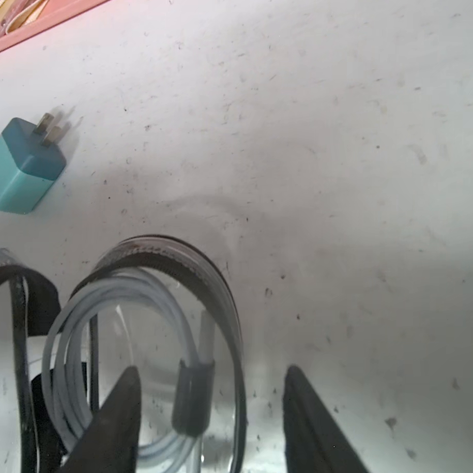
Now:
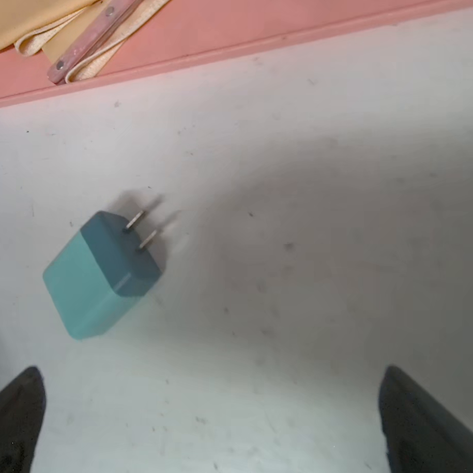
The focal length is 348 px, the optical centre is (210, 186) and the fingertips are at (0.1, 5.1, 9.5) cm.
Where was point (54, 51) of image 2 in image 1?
[1, 13]
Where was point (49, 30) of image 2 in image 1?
out of view
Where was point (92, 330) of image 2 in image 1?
[11, 202]
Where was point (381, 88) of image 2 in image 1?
out of view
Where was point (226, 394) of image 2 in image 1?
[102, 239]
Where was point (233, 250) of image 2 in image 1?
[113, 138]
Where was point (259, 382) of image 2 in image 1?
[122, 226]
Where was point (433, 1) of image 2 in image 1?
out of view
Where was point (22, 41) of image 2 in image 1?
out of view
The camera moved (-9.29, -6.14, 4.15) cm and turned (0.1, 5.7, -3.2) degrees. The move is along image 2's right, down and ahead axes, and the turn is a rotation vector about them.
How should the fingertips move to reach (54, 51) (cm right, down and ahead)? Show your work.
Same point in image 1: (1, 13)
Lens distortion: small
Corrected for the turn = (1, 13) rotated by (-0.1, -5.7, 3.2) degrees = (-38, -11)
Parallax in x = -38 - 54 = -92 px
Pixels from centre = -38 - 210 = -248 px
Depth = (focal length * move right - pixels from centre * move ahead) / parallax = (348 * (-9.29) - (-248) * 4.15) / (-92) = (-3232.92 - (-1029.2)) / (-92) = -2203.72 / (-92) = 24.0 cm
Right of the camera ≈ -10.8 cm
Down from the camera ≈ -8.7 cm
From the fingertips = (right, down, depth) - fingertips = (-10.8, -8.7, 24.0) - (0.1, 5.1, 9.5) = (-10.9, -13.8, 14.5) cm
Is that point where the fingertips would close? no
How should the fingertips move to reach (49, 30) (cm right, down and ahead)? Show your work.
Same point in image 1: out of view, so can't triangulate
Depth by eye ≈ 24.5 cm
Right of the camera ≈ -11.4 cm
Down from the camera ≈ -10.2 cm
From the fingertips = (right, down, depth) - fingertips = (-11.4, -10.2, 24.5) - (0.1, 5.1, 9.5) = (-11.5, -15.3, 15.0) cm
Is that point where the fingertips would close? no
